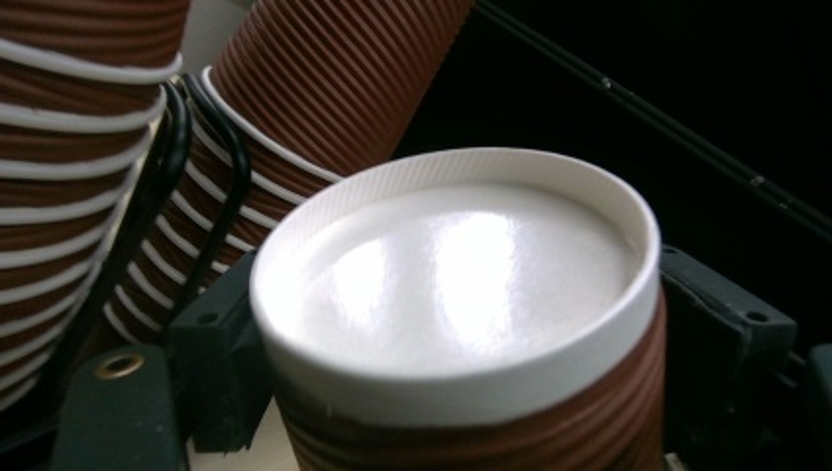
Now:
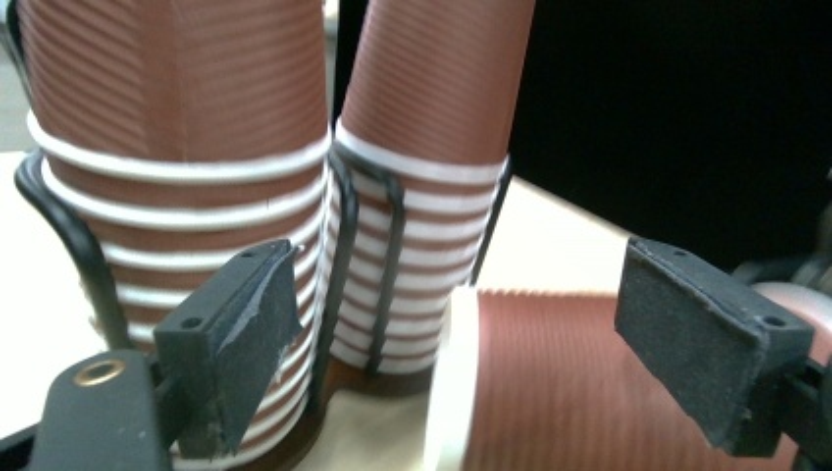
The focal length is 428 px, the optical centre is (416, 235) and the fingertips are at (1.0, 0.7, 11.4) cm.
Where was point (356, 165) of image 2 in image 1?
[206, 120]
